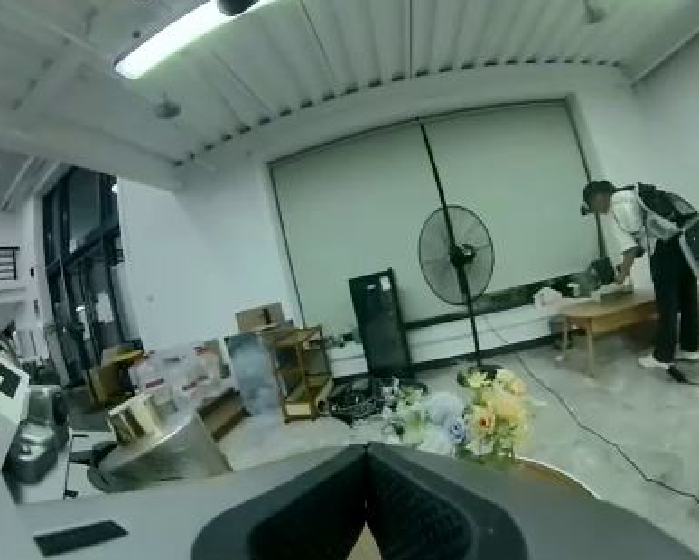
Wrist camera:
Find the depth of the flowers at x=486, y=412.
0.36 m

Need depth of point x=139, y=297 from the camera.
3.13 m

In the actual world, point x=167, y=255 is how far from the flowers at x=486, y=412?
3.64 m

